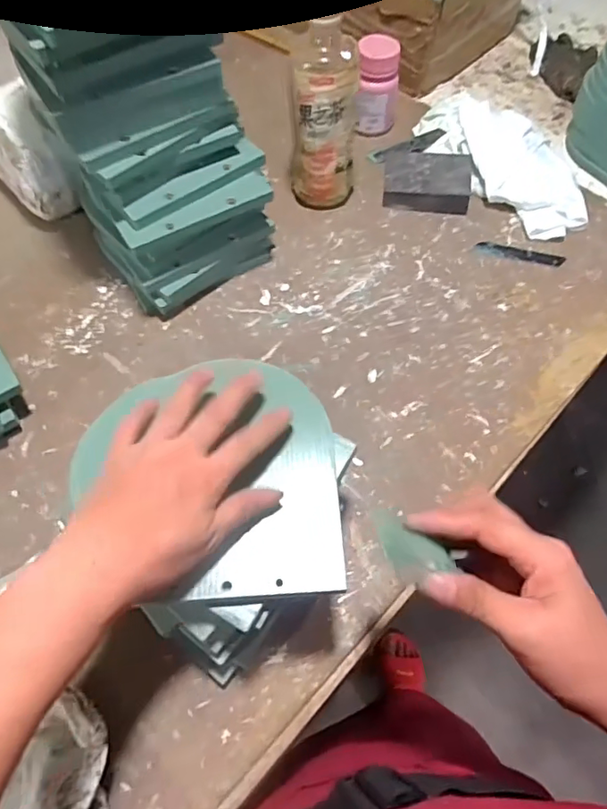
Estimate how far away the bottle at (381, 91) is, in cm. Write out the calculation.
Edges: (379, 33), (376, 136)
Physical size: about 12.7 cm
Size in pixels = sqrt((379 - 376)^2 + (136 - 33)^2) = 103 px
Focal length: about 540 px
Depth = focal length * physical size / size in pixels = 540 * 12.7 / 103 = 66.6 cm
